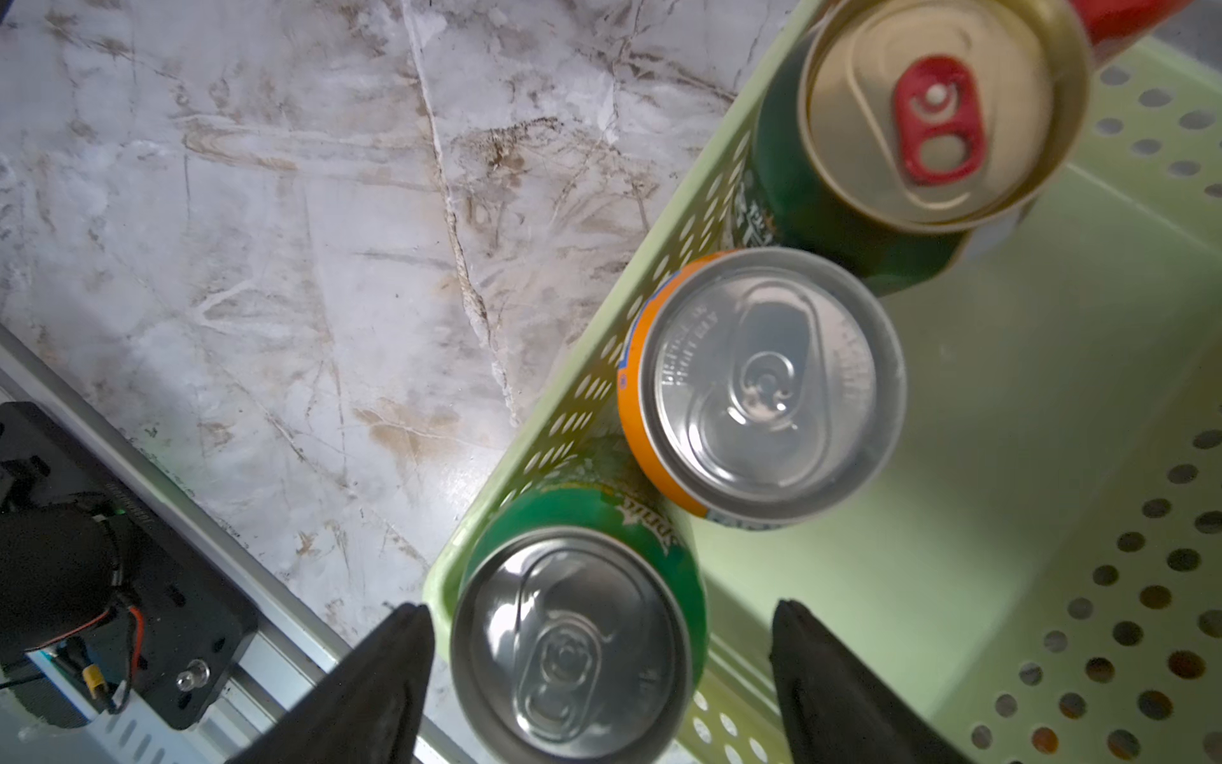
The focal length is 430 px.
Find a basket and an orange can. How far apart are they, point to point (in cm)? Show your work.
Basket: at (1016, 574), depth ≈ 18.4 cm
Orange can: at (761, 388), depth ≈ 9.1 cm
Gap across the image ≈ 16.3 cm
Depth gap = 18.4 − 9.1 = 9.3 cm
Distance = √(gap across the image² + depth gap²) = √(16.3² + 9.3²) = 18.8 cm
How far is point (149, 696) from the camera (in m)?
0.229
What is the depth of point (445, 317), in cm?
22.5
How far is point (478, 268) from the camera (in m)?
0.224
